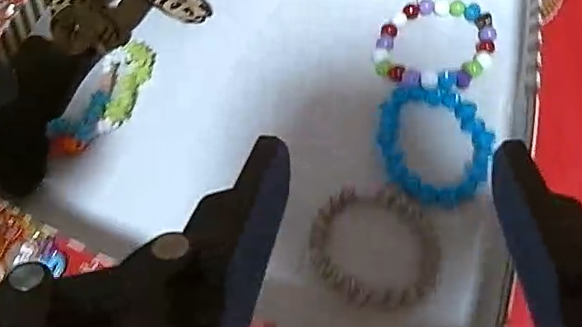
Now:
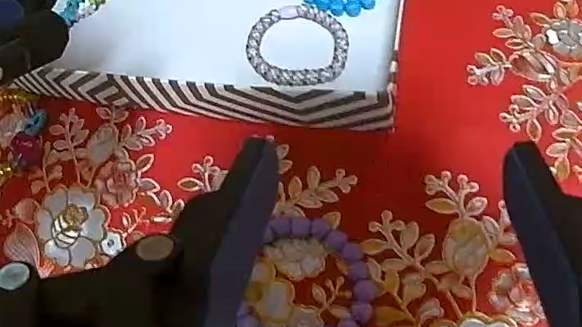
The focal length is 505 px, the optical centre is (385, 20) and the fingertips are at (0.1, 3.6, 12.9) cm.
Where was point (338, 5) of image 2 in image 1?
[430, 192]
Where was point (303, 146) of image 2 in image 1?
out of view
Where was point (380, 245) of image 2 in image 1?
out of view
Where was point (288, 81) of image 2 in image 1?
[363, 300]
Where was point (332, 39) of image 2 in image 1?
[420, 245]
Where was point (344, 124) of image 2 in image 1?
out of view
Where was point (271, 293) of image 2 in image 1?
out of view
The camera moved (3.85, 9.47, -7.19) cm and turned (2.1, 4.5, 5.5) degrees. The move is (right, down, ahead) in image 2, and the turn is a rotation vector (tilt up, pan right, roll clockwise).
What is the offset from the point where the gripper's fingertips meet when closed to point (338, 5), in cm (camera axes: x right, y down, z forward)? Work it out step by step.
Match in image 1: (430, 192)
Lens distortion: small
With the camera's turn undone = (430, 192) rotated by (-2.1, -4.5, -5.5) degrees = (408, 209)
Shift in y = 209 − 5 = 204 px
Pixels from centre = 209 − 20 = 189 px
Depth = (focal length × move down − pixels from centre × move ahead) / shift = (505 × 9.47 − 189 × (-7.19)) / 204 = (4782.35 − (-1358.91)) / 204 = 6141.26 / 204 = 30.1 cm
Right of the camera = (x − centre x) × depth / focal length = (338 − 385) × 30.1 / 505 = -2.8 cm
Down from the camera = (y − centre y) × depth / focal length = (5 − 20) × 30.1 / 505 = -0.9 cm
Offset = (right, down, depth) − fingertips = (-2.8, -0.9, 30.1) − (0.1, 3.6, 12.9) = (-2.9, -4.5, 17.2) cm
Would closing now pinch that exact spot? no
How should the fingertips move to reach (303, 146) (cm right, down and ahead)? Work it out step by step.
Match in image 1: out of view, so can't triangulate
Depth by eye ≈ 24.3 cm
Right of the camera ≈ -4.1 cm
Down from the camera ≈ 6.3 cm
Offset = (right, down, depth) − fingertips = (-4.1, 6.3, 24.3) − (0.1, 3.6, 12.9) = (-4.2, 2.7, 11.4) cm
Would closing now pinch that exact spot? no
